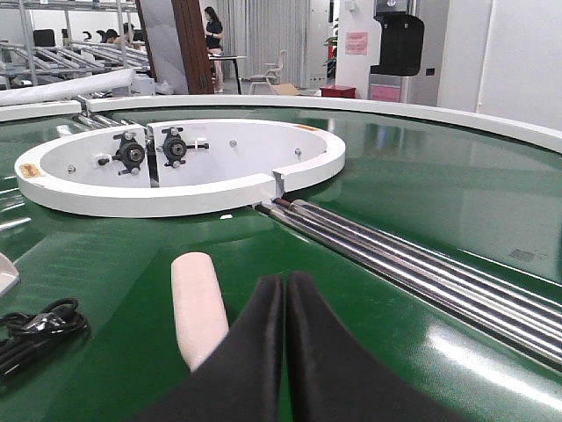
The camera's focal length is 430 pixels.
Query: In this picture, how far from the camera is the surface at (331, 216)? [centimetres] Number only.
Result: 64.5
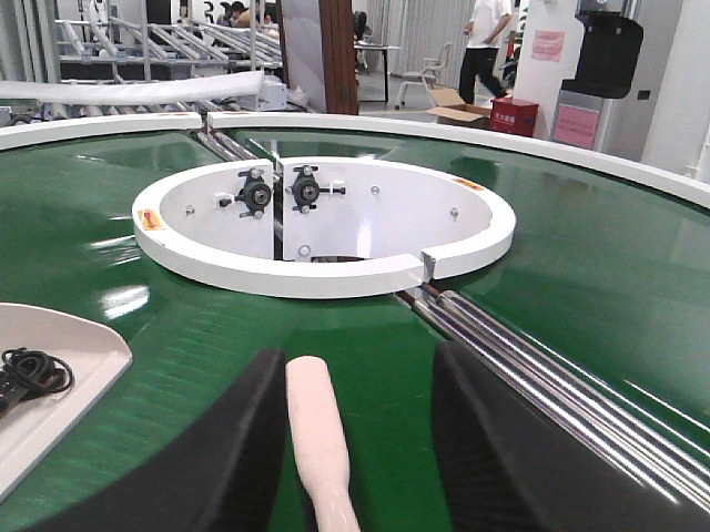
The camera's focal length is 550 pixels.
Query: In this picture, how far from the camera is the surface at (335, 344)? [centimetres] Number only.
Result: 60.7
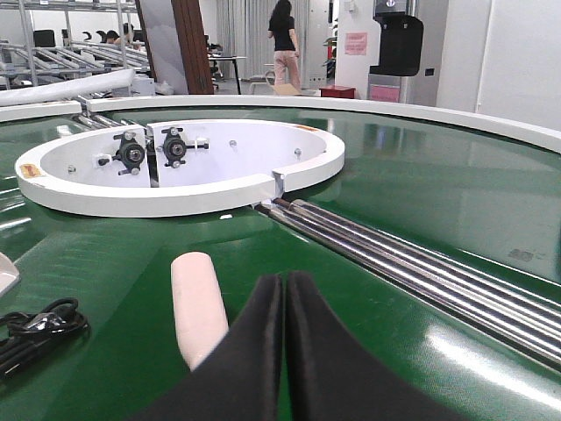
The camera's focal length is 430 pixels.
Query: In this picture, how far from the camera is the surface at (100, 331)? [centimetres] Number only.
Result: 39.7
